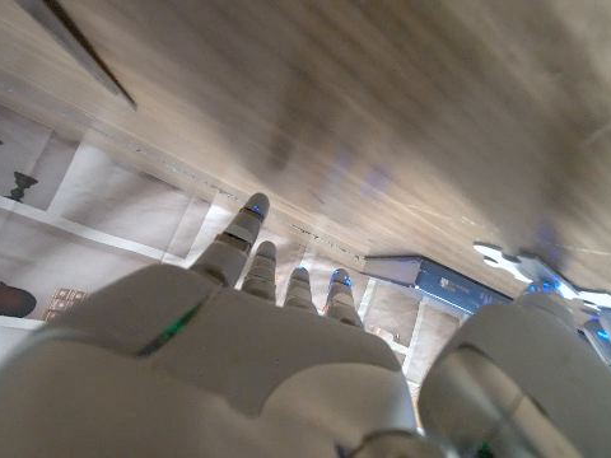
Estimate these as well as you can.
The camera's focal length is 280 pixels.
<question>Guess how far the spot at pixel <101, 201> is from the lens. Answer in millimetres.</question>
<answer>564 millimetres or so.</answer>
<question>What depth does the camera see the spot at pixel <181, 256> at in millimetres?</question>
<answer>That's 596 millimetres.</answer>
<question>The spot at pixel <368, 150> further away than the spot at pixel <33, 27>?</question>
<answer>No</answer>
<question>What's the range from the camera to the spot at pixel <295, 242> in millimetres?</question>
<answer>628 millimetres from the camera.</answer>
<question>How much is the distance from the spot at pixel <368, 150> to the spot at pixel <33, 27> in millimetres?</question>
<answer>I'd say 138 millimetres.</answer>
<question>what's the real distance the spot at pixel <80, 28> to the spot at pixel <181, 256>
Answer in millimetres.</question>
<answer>It comes to 526 millimetres.</answer>
